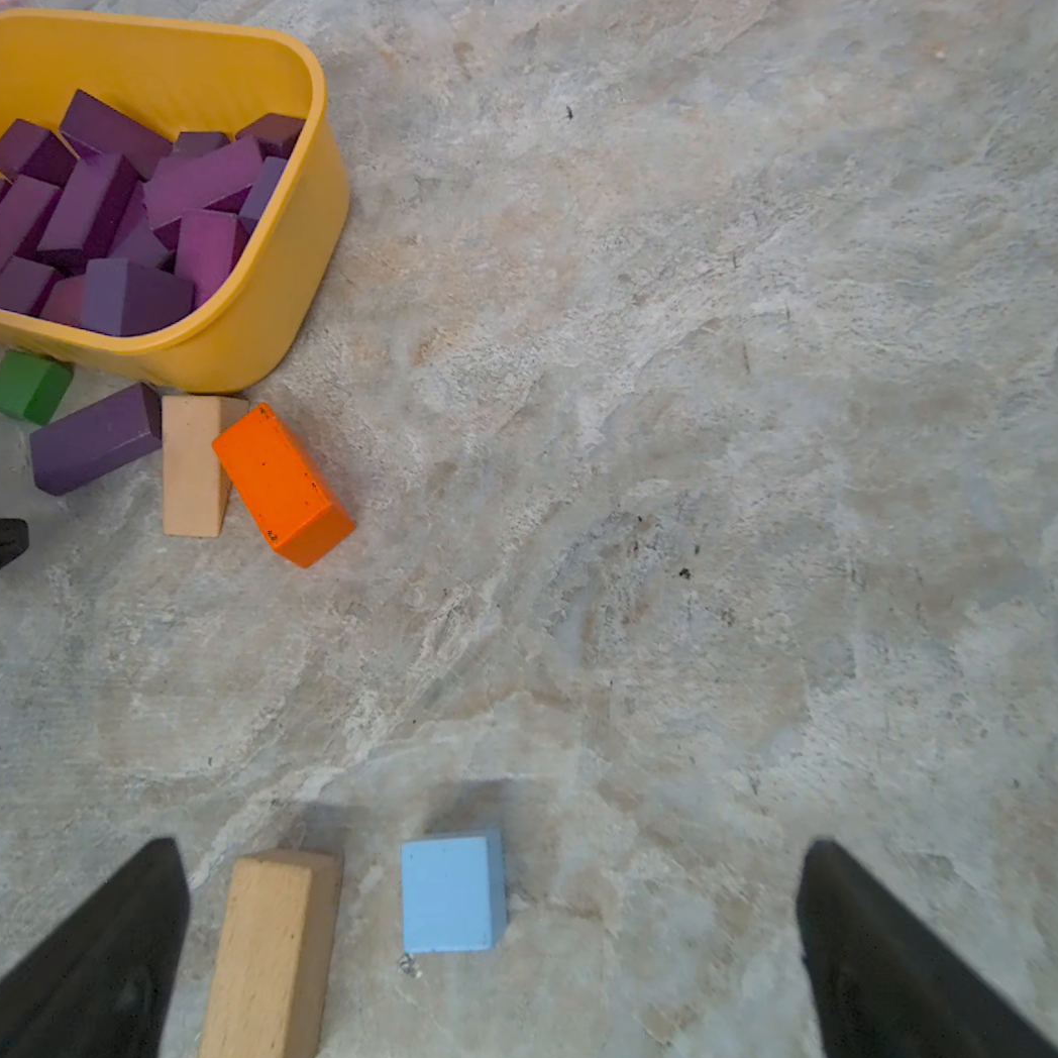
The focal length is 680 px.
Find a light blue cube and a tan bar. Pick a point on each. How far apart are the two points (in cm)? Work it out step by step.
Light blue cube: pixel (453, 890), depth: about 24.0 cm
Tan bar: pixel (269, 964), depth: about 24.1 cm
Difference in the image plane: about 7.0 cm
Depth difference = 24.1 - 24.0 = 0.1 cm
Straight-line distance = sqrt(difference in the image plane^2 + depth difference^2) = sqrt(7.0^2 + 0.1^2) = 7.0 cm
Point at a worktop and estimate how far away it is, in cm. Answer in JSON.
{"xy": [840, 407], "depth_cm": 30.7}
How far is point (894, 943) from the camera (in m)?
0.074
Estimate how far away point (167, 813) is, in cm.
29.4
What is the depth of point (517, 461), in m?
0.322
